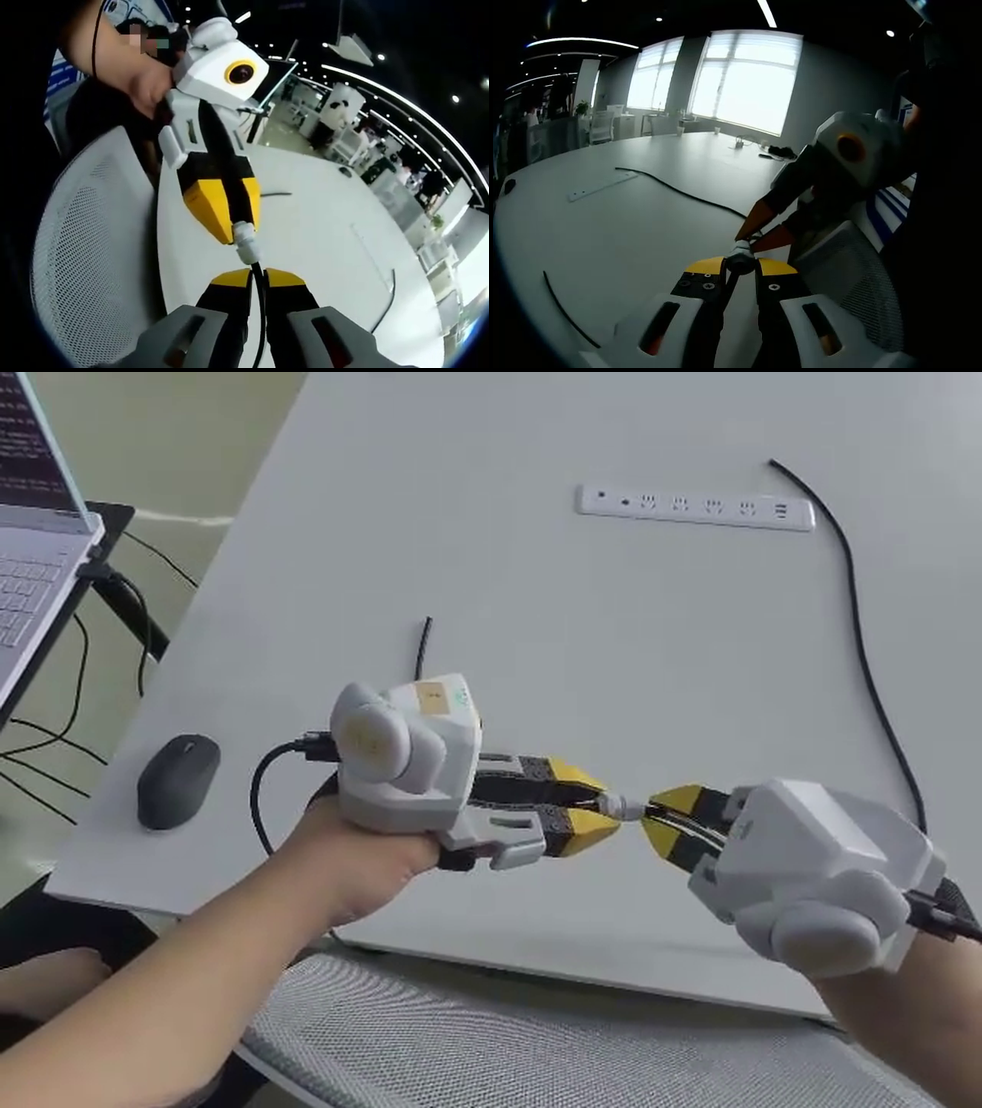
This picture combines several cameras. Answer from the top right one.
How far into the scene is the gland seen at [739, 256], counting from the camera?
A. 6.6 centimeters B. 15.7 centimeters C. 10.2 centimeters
C. 10.2 centimeters
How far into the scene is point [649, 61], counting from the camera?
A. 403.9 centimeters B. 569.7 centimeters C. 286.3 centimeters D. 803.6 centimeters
C. 286.3 centimeters
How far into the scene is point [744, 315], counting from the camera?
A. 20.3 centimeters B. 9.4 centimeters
A. 20.3 centimeters
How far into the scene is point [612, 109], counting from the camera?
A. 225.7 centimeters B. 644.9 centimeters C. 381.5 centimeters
A. 225.7 centimeters
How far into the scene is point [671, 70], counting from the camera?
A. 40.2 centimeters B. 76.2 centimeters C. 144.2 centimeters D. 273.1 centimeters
D. 273.1 centimeters
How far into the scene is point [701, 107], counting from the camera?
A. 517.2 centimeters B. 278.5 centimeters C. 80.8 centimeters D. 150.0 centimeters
B. 278.5 centimeters
